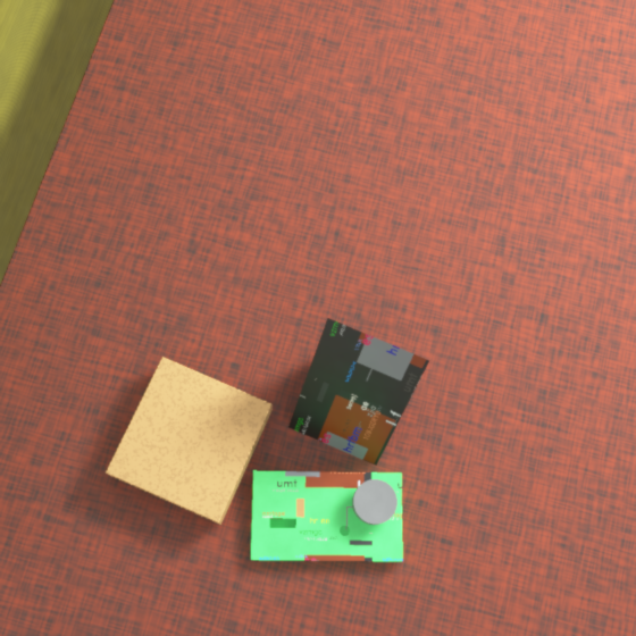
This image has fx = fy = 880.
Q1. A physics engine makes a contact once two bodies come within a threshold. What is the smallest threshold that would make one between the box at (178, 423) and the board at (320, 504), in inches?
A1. 0.4 inches

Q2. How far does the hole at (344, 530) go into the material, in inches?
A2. 0.2 inches

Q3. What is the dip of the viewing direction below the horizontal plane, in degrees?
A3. 74 deg

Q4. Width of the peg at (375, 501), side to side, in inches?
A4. 1.8 inches

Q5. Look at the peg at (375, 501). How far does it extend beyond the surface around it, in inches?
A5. 0.8 inches

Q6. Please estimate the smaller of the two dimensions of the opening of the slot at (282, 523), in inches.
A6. 0.4 inches

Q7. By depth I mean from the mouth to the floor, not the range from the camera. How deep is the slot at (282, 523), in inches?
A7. 0.4 inches

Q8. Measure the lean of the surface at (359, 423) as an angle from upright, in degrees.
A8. 30 deg

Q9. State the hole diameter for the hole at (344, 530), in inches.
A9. 0.4 inches

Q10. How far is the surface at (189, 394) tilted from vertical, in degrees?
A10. 90 deg

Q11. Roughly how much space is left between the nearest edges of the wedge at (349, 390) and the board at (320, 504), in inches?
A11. 0.4 inches

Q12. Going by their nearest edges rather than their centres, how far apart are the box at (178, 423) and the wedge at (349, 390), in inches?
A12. 0.9 inches

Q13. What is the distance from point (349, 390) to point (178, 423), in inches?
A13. 7.0 inches

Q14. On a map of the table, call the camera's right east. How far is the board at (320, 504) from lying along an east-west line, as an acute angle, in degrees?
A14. 1 deg

